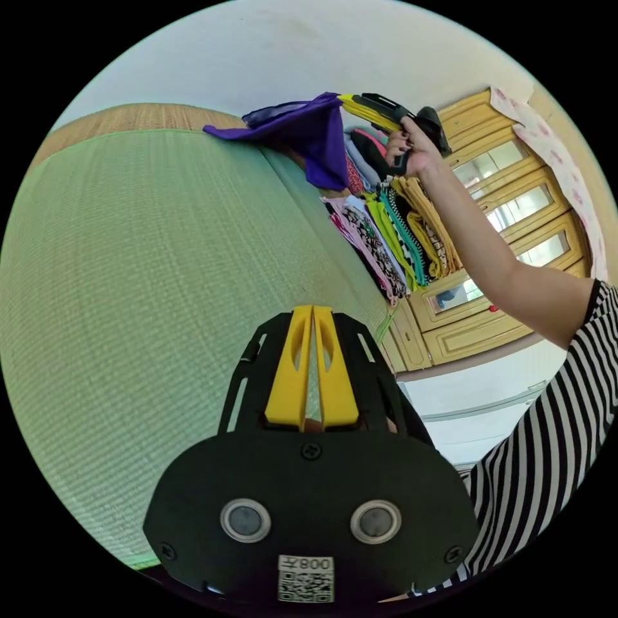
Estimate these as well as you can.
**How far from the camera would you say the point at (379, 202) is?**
Measured from the camera, the point at (379, 202) is 534 millimeters away.

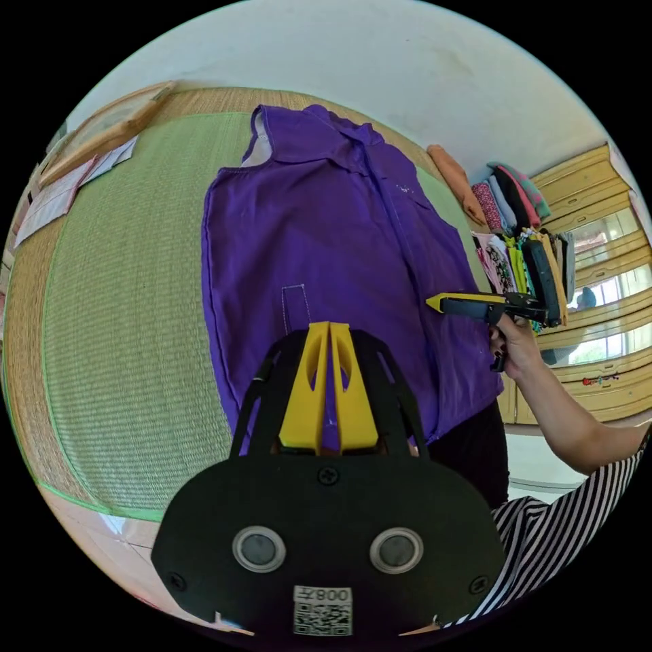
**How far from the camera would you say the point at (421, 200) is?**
Measured from the camera, the point at (421, 200) is 439 millimeters away.

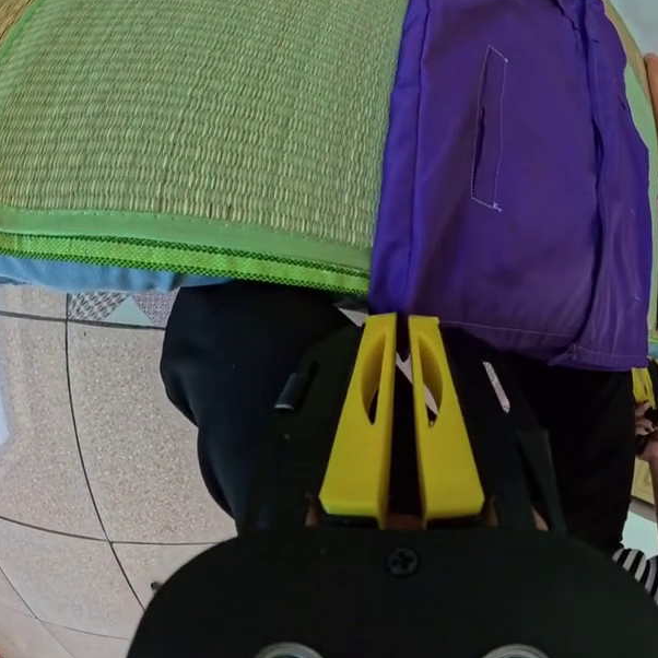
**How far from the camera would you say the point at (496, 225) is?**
Measured from the camera, the point at (496, 225) is 254 millimeters away.

